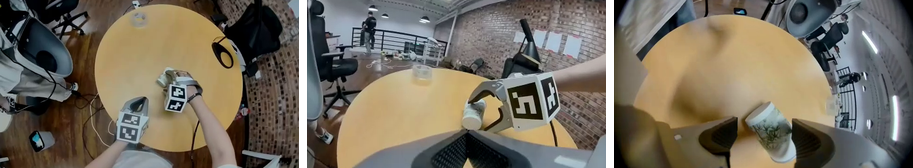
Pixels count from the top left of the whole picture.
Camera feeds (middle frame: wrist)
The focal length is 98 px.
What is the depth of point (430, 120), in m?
0.27
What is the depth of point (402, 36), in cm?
386.3
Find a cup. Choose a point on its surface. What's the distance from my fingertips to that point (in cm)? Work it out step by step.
Where the fingertips would meet: pixel (473, 128), depth ≈ 11.0 cm
Cup: pixel (474, 113), depth ≈ 27.0 cm
Forward = object depth − fingertip depth = 27.0 − 11.0 = 16.0 cm
Right of the fingertips ≈ 1.3 cm
Down from the fingertips ≈ 3.2 cm
Straight-line distance = √(forward² + right² + down²) = √(16.0² + 1.3² + 3.2²) = 16.4 cm
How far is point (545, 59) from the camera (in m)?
1.28
